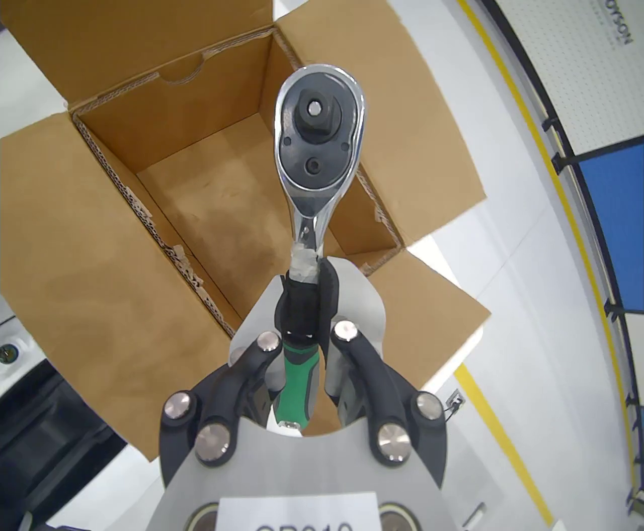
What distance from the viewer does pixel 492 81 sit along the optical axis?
1568 mm

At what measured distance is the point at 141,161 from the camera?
33.5cm

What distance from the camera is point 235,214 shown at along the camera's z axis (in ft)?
1.292

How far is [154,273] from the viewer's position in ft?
0.720

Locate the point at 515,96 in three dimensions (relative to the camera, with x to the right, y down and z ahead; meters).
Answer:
(1.476, -1.269, 1.643)

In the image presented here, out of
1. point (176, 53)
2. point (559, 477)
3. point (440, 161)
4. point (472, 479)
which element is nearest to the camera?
point (176, 53)

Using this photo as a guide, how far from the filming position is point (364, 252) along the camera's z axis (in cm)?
39.5

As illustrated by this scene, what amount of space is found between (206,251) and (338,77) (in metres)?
0.350

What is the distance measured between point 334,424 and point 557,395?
2668 mm

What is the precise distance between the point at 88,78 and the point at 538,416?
9.154ft

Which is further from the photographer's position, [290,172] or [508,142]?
[508,142]

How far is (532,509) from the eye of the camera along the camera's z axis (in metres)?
1.778

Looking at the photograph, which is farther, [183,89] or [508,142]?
[508,142]

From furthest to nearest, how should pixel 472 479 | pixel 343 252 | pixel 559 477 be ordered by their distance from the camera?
pixel 559 477 > pixel 472 479 > pixel 343 252

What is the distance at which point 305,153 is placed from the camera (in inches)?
3.67

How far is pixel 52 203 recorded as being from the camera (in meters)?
0.190

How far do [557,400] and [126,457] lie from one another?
2.797 meters

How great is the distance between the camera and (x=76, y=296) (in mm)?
190

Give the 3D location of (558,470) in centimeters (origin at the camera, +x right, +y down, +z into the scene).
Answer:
(212.3, 177.4, 189.3)

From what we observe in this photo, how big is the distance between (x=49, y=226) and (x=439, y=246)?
5.017ft

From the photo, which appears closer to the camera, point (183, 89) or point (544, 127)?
point (183, 89)

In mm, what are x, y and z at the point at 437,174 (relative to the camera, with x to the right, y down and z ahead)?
(151, -114, 296)

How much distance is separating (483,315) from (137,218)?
35.4 cm
